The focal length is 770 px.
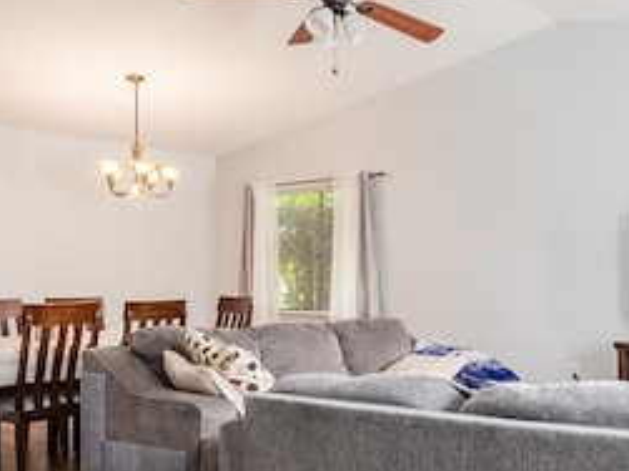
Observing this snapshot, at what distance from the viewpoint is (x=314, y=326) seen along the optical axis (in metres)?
4.35

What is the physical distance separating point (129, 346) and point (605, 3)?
3416 millimetres

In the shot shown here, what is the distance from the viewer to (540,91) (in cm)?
540

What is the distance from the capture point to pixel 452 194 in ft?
19.4

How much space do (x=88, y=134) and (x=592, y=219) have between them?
13.8 feet

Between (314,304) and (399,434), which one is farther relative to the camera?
(314,304)

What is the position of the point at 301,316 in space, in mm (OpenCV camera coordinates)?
(-72, 737, 7085)

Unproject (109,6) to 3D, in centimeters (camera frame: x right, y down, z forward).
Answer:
(-108, -127, 481)

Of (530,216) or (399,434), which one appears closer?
(399,434)

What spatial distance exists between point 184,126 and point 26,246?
1.54 metres

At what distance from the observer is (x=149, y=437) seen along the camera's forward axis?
358 centimetres

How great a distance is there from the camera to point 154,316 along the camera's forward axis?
5.25 meters

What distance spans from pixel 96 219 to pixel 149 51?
2.19 metres

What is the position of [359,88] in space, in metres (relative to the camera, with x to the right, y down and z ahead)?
(0.40, -1.17, 6.37)

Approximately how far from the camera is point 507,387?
175 cm

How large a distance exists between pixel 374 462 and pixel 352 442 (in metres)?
0.09

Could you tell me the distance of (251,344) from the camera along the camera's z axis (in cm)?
397

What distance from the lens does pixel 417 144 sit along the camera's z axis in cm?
616

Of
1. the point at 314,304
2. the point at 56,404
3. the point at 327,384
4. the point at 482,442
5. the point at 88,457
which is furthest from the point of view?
the point at 314,304

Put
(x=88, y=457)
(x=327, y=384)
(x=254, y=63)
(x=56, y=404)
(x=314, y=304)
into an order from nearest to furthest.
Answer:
1. (x=327, y=384)
2. (x=88, y=457)
3. (x=56, y=404)
4. (x=254, y=63)
5. (x=314, y=304)

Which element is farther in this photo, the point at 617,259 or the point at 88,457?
the point at 617,259

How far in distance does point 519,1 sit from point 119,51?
257 centimetres

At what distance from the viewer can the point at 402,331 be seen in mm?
4897
